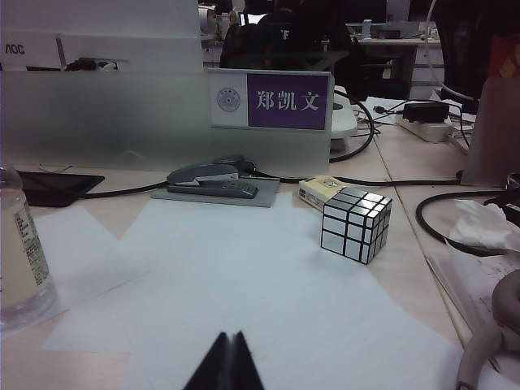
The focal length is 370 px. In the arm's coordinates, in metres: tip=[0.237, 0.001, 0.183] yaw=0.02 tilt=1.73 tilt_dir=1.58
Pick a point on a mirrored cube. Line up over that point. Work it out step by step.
Mirrored cube: pixel (355, 223)
Where the gripper would land: below the picture
Error right in the picture ≈ 0.098 m
Error up in the picture ≈ 0.274 m
Picture right, in the arm's axes = (cos(yaw), sin(yaw)) = (cos(0.02), sin(0.02)) = (1.000, 0.020)
Picture up, in the arm's axes = (-sin(yaw), cos(yaw)) = (-0.020, 1.000)
Move = error right × picture right + error up × picture up = 0.098 × (1.000, 0.020) + 0.274 × (-0.020, 1.000) = (0.093, 0.276) m
New position = tip + move = (0.237, 0.001) + (0.093, 0.276) = (0.330, 0.277) m
Distance to move = √(0.093² + 0.276²) = 0.291 m
Lined up before moving (within 0.02 m)? 0.291 ≥ 0.02, so no
